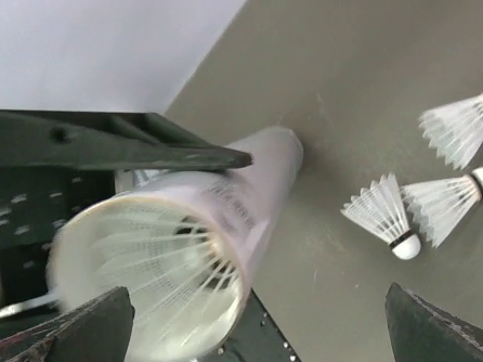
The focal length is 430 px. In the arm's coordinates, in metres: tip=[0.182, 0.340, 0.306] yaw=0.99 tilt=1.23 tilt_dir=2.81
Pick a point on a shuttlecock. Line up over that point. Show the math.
Shuttlecock: at (157, 272)
Where the gripper would land: (260, 295)
Offset right in the picture ≈ -0.037 m
Offset up in the picture ≈ 0.009 m
Picture right, in the arm's axes = (cos(yaw), sin(yaw)) = (cos(0.99), sin(0.99)) = (0.549, 0.836)
Picture up, in the arm's axes = (-sin(yaw), cos(yaw)) = (-0.836, 0.549)
Move = offset right × picture right + offset up × picture up = -0.037 × (0.549, 0.836) + 0.009 × (-0.836, 0.549) = (-0.028, -0.026) m
Goal = tip + move = (0.182, 0.340) + (-0.028, -0.026) = (0.154, 0.314) m
Length of the move = √((-0.028)² + (-0.026)²) = 0.038 m
Lined up already (within 0.02 m)? 0.038 ≥ 0.02, so no
